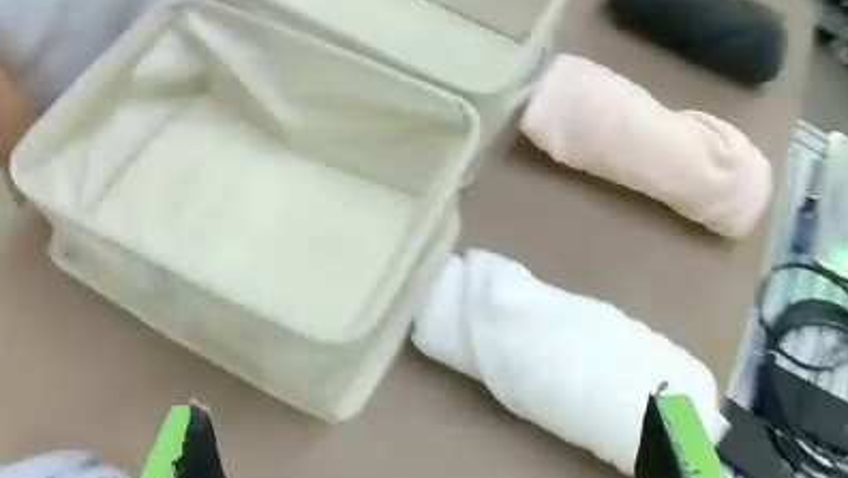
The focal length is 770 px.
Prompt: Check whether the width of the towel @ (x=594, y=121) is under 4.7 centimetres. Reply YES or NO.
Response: NO.

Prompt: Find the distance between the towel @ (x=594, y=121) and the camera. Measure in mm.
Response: 655 millimetres.

